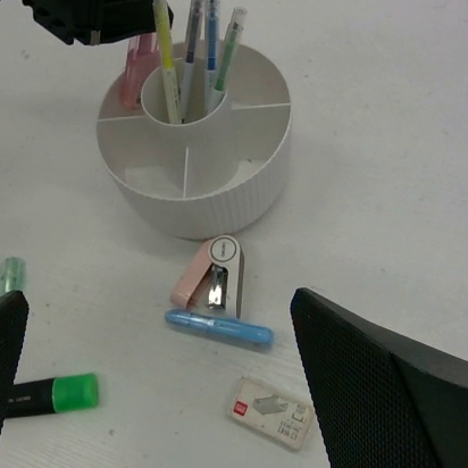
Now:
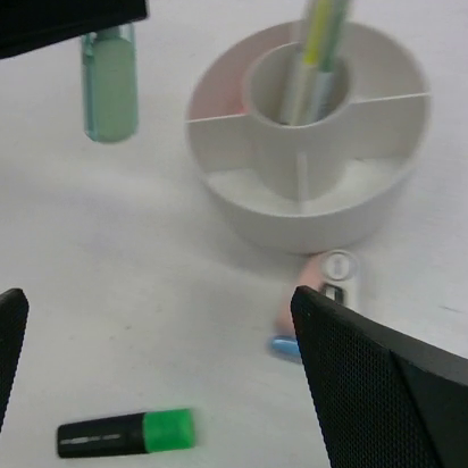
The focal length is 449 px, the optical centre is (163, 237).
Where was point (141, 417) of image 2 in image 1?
[51, 382]
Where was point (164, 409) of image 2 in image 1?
[72, 375]
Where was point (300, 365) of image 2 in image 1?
[191, 335]
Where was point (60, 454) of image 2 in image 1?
out of view
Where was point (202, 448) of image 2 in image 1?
[103, 408]
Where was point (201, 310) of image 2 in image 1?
[111, 289]
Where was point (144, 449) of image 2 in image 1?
[52, 409]
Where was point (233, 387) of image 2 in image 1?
[133, 356]
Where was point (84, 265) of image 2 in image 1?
[11, 249]
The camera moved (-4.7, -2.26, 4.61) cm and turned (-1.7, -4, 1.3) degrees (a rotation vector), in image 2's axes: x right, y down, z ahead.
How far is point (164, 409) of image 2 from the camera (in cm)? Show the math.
Match in image 1: (72, 375)
Lens distortion: small
With the camera's turn undone = (72, 375) rotated by (1.7, 4, -1.3) degrees = (108, 361)
Parallax in x = 108 - 164 = -56 px
Pixels from centre = 108 - 163 = -55 px
Depth = (focal length * move right - pixels from centre * move ahead) / parallax = (449 * (-4.7) - (-55) * 4.61) / (-56) = (-2110.3 - (-253.55)) / (-56) = -1856.75 / (-56) = 33.2 cm
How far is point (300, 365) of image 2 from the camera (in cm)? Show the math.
Match in image 1: (191, 335)
Lens distortion: small
With the camera's turn undone = (191, 335) rotated by (1.7, 4, -1.3) degrees = (224, 321)
Parallax in x = 224 - 300 = -76 px
Pixels from centre = 224 - 163 = 61 px
Depth = (focal length * move right - pixels from centre * move ahead) / parallax = (449 * (-4.7) - 61 * 4.61) / (-76) = (-2110.3 - 281.21) / (-76) = -2391.51 / (-76) = 31.5 cm
